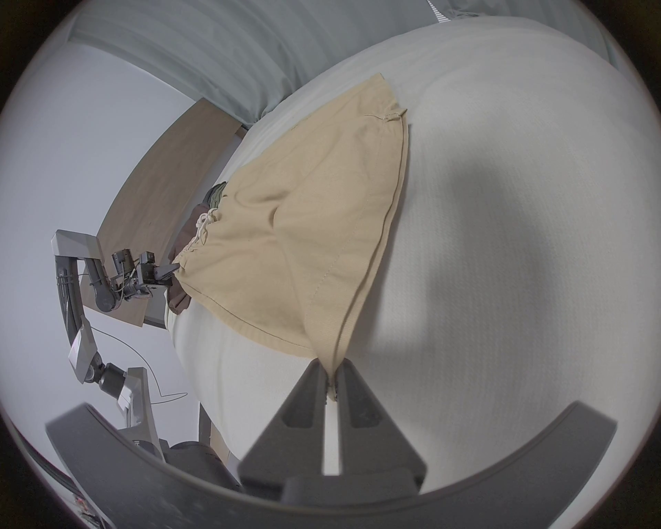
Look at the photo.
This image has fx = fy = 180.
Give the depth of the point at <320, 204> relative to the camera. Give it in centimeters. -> 14.7 centimeters
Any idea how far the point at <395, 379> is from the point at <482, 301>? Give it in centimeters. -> 6.6 centimeters
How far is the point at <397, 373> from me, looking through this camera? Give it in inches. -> 3.6 inches
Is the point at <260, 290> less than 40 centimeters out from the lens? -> Yes
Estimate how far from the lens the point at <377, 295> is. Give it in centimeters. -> 11.7 centimeters
